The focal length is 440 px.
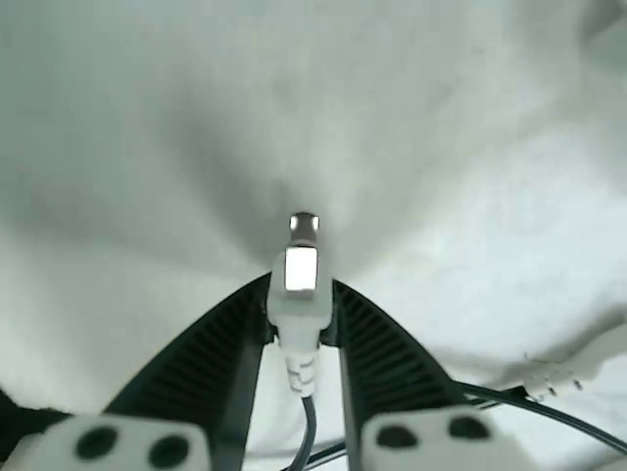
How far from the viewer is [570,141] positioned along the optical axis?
98mm

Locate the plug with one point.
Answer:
(302, 285)

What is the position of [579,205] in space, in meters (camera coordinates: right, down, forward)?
(0.061, -0.007, 0.106)

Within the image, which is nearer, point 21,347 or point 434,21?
point 434,21

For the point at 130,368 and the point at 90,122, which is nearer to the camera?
the point at 90,122

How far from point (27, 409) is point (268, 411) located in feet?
0.303

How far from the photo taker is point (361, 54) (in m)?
0.092

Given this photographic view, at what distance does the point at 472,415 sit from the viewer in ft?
0.260

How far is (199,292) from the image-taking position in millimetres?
130

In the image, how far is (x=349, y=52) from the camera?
0.092 meters

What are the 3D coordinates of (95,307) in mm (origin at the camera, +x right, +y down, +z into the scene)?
(-70, 22, 136)

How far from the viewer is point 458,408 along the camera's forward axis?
82mm

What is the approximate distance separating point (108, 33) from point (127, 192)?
0.038 m

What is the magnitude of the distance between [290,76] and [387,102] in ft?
0.072

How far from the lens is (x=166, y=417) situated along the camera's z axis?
0.080 m

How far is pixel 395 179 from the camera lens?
0.106m

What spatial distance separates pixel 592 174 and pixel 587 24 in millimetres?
33

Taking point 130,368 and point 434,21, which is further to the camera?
point 130,368
